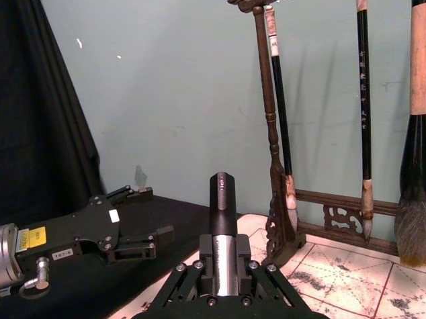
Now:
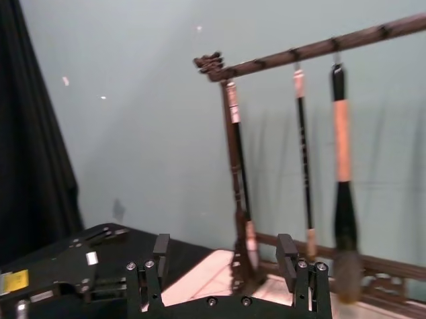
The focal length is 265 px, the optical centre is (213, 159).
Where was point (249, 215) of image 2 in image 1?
[289, 169]
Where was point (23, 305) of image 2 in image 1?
[43, 262]
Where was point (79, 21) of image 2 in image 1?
out of view
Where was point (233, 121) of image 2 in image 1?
[271, 54]
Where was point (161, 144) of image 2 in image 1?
[183, 103]
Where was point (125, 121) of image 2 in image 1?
[144, 81]
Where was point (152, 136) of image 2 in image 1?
[173, 94]
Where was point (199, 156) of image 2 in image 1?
[226, 113]
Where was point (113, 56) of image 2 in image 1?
[127, 6]
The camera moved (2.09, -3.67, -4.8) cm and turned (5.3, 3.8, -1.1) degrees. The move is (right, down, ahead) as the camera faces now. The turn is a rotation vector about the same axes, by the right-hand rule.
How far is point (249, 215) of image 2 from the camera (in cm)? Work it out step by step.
Match in image 1: (289, 169)
Lens distortion: small
With the camera's turn undone = (289, 169) rotated by (-5.3, -3.8, 1.1) degrees = (270, 195)
Shift in x = 270 - 249 = 21 px
Pixels from centre = 270 - 213 = 57 px
Depth = (focal length × move right - pixels from centre × move ahead) / shift = (265 × 2.09 - 57 × (-4.8)) / 21 = (553.85 - (-273.6)) / 21 = 827.45 / 21 = 39.4 cm
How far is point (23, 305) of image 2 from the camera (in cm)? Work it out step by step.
Match in image 1: (43, 262)
Lens distortion: small
With the camera's turn undone = (43, 262) rotated by (-5.3, -3.8, 1.1) degrees = (7, 293)
Shift in x = 7 - 23 = -16 px
Pixels from centre = 7 - 213 = -206 px
Depth = (focal length × move right - pixels from centre × move ahead) / shift = (265 × 2.09 - (-206) × (-4.8)) / (-16) = (553.85 - 988.8) / (-16) = -434.95 / (-16) = 27.2 cm
